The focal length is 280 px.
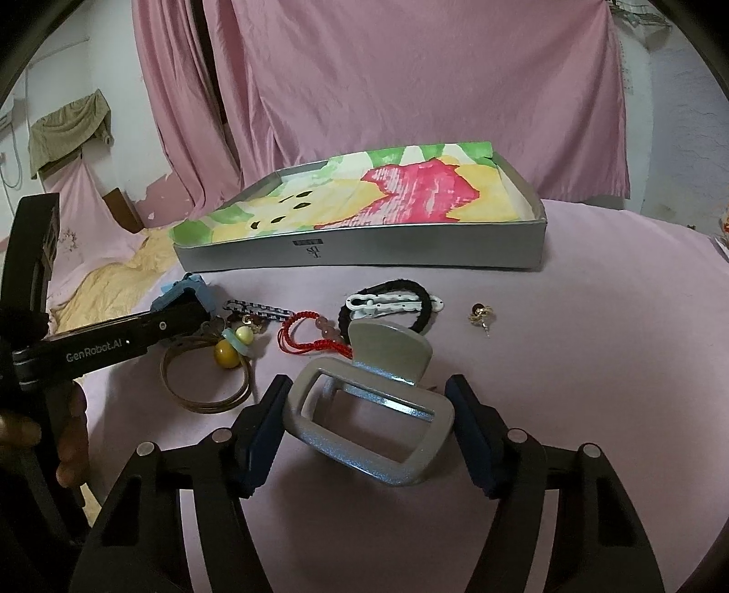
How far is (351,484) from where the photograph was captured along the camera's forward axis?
3.90 inches

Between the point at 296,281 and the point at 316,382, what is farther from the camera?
the point at 296,281

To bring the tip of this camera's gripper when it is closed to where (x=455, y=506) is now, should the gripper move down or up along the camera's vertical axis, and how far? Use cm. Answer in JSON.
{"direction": "down", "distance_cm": 4.0}

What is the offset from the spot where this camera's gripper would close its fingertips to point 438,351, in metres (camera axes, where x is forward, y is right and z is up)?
(0.012, 0.036, 0.014)

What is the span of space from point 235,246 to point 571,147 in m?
1.056

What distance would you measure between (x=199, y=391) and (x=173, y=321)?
0.046 meters

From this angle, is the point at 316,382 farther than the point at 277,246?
No

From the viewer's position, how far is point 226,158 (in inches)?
45.53

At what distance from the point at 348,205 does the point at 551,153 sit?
86.6 cm

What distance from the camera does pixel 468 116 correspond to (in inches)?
28.79

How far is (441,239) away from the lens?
0.550 ft

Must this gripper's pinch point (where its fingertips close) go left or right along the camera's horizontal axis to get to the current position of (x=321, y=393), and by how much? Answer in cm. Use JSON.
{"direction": "left", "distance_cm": 2.0}

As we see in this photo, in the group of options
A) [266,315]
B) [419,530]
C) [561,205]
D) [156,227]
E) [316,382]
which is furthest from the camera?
[156,227]

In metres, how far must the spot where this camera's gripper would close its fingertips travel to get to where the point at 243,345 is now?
0.078

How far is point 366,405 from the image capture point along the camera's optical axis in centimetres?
12.6

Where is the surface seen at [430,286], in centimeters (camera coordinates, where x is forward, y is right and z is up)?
(17.8, 4.1, 1.3)

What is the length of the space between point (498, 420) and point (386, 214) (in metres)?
0.218

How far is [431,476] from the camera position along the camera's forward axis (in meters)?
0.096

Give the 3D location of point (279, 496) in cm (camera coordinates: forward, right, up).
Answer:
(9.7, -3.8, -8.2)

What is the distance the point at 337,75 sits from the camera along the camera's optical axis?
0.717 metres

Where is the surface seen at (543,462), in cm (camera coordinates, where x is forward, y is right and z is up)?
(5.7, 4.9, -4.3)

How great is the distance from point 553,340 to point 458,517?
10.4cm

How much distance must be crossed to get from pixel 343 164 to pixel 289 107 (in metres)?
0.695

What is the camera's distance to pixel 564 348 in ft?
0.406

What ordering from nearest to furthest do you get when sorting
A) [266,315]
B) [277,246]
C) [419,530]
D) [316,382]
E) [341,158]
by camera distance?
1. [419,530]
2. [316,382]
3. [266,315]
4. [277,246]
5. [341,158]

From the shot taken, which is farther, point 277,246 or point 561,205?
point 561,205

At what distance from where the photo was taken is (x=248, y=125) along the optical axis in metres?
0.854
